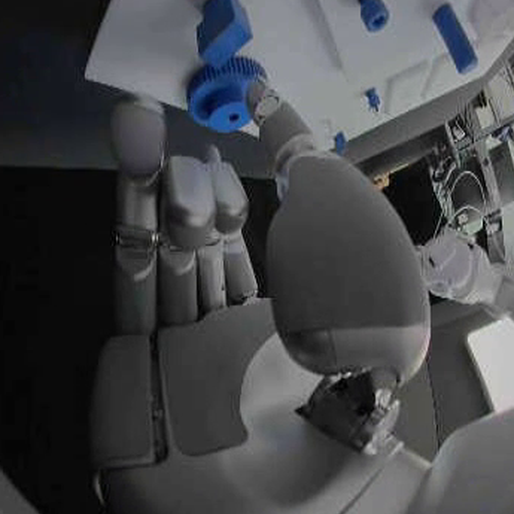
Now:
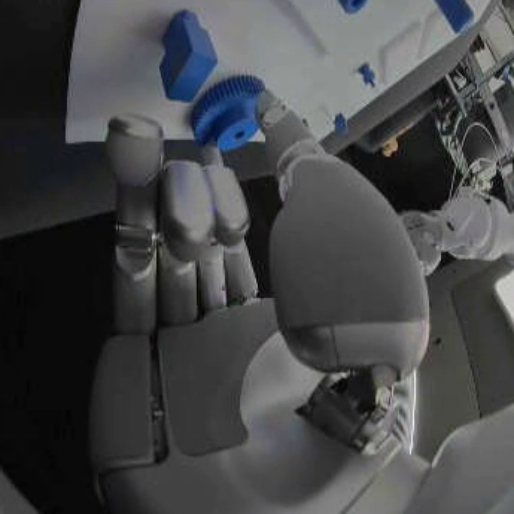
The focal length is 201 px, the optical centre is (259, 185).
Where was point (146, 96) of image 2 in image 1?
[172, 56]
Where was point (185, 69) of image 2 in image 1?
[221, 35]
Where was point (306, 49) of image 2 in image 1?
[322, 57]
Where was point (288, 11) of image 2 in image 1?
[314, 16]
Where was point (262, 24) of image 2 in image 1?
[290, 22]
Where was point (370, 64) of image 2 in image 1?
[377, 90]
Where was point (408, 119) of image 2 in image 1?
[404, 158]
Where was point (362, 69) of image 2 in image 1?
[369, 92]
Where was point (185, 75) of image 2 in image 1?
[220, 40]
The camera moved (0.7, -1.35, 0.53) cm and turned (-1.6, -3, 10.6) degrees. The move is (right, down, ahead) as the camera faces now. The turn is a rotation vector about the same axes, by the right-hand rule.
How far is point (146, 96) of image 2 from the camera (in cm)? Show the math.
Match in image 1: (172, 56)
Lens distortion: too large to triangulate
Depth ≈ 9.7 cm
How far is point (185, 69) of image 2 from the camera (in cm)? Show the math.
Match in image 1: (221, 35)
Lens distortion: too large to triangulate
Depth ≈ 6.4 cm
